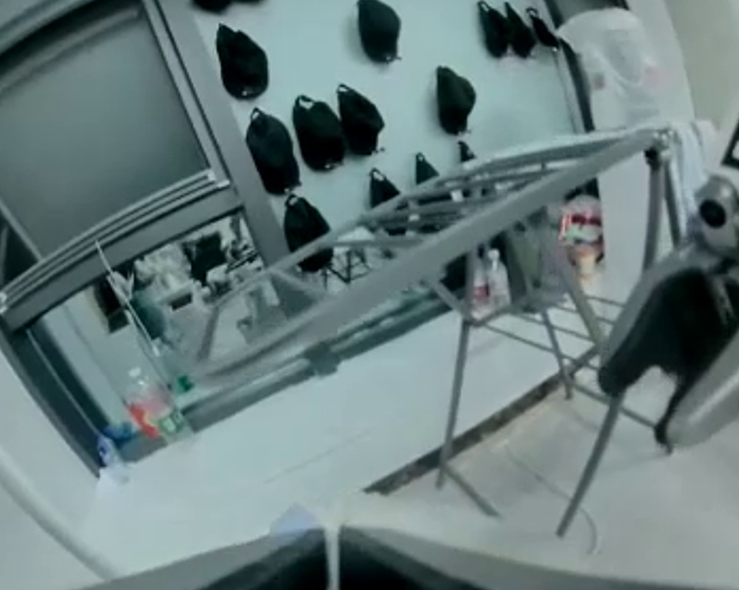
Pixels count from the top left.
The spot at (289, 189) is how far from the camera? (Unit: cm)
The depth of the spot at (289, 189) is 101.9 centimeters.
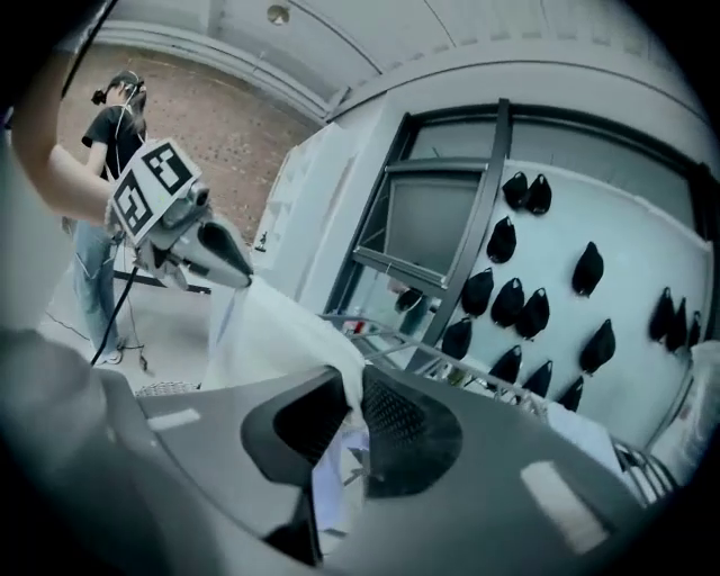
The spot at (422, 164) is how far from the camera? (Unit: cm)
The depth of the spot at (422, 164) is 109.0 centimeters.
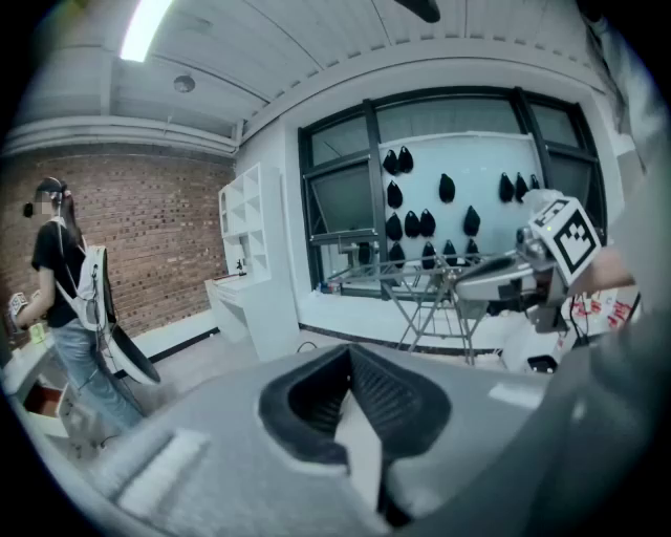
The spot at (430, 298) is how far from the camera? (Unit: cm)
The depth of the spot at (430, 298) is 144.3 centimeters.
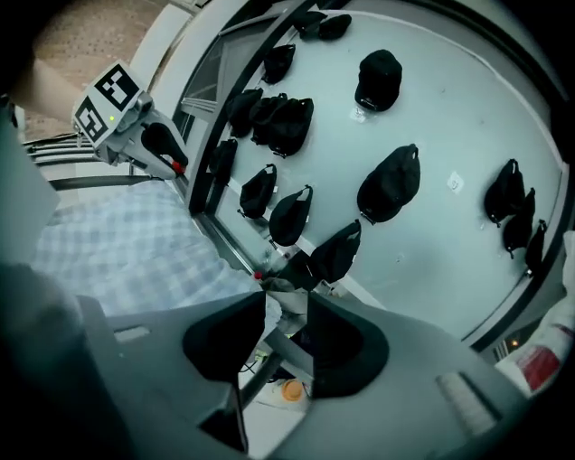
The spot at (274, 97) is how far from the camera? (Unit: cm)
The depth of the spot at (274, 97) is 42.0 centimeters.
